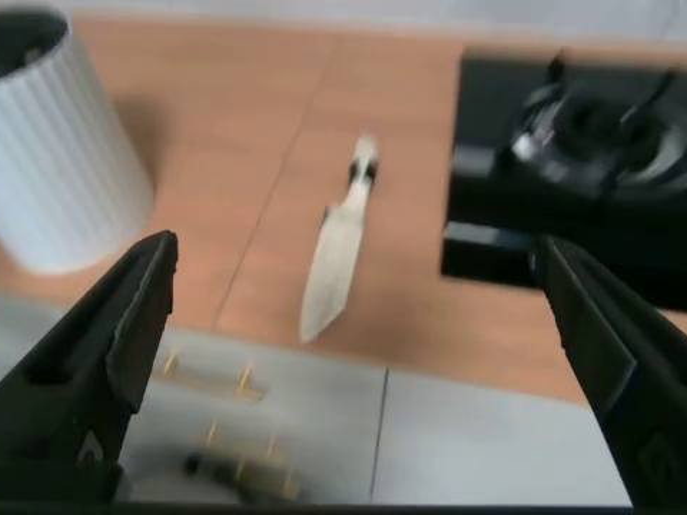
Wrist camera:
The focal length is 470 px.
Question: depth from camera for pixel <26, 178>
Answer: Roughly 35.3 cm from the viewpoint.

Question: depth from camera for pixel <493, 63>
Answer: Roughly 58.7 cm from the viewpoint.

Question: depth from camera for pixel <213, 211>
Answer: Roughly 47.0 cm from the viewpoint.

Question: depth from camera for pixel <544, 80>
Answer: Roughly 56.4 cm from the viewpoint.

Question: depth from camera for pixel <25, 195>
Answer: Roughly 36.2 cm from the viewpoint.

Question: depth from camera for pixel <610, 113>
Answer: Roughly 52.4 cm from the viewpoint.

